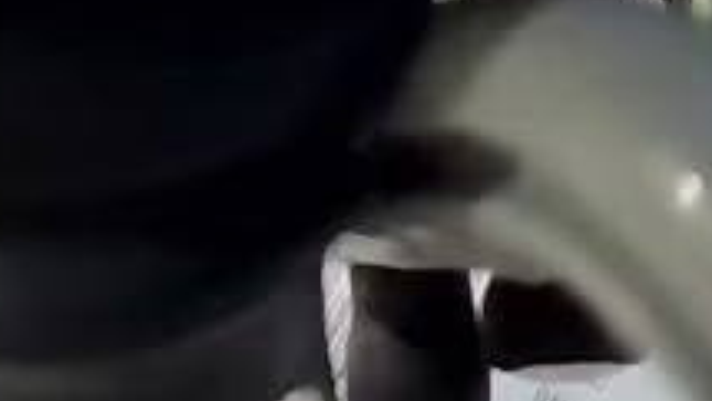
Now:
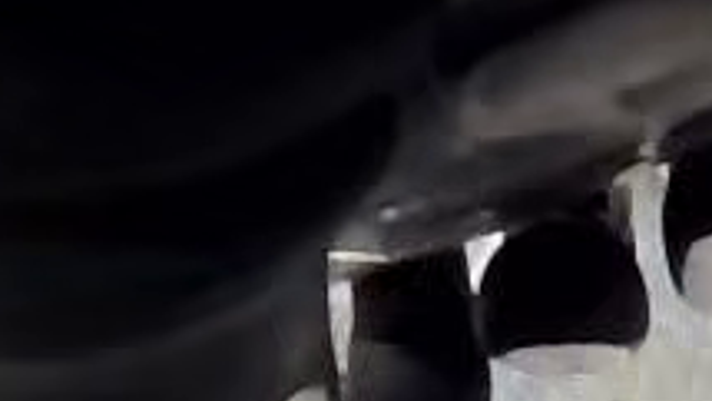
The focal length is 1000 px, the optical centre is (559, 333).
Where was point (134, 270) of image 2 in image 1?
on the gripper
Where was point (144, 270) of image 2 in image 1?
on the gripper
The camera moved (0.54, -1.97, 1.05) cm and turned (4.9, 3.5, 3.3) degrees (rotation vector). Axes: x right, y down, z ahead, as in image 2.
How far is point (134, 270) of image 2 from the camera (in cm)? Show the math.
In image 1: it moves with the camera, so can't triangulate
Estimated depth ~ 6.7 cm
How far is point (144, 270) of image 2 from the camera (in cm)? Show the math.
In image 1: it moves with the camera, so can't triangulate
Estimated depth ~ 6.7 cm
